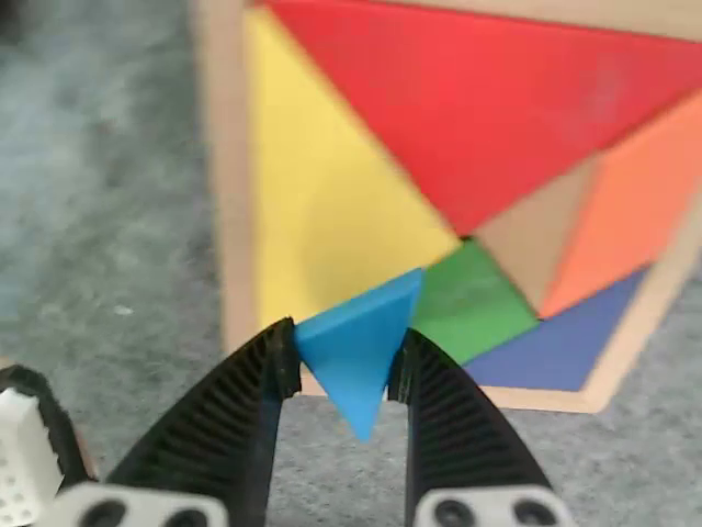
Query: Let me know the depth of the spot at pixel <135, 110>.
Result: Approximately 11.2 centimeters
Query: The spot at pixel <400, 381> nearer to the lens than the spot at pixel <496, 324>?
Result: Yes
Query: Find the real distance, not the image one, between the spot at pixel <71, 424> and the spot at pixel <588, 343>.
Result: Approximately 17.3 centimeters
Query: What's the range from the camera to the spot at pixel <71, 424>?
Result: Approximately 17.4 centimeters
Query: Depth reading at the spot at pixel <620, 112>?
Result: Approximately 10.6 centimeters
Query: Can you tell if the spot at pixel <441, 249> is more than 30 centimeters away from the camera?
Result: No
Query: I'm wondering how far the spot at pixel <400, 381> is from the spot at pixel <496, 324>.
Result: Approximately 3.7 centimeters
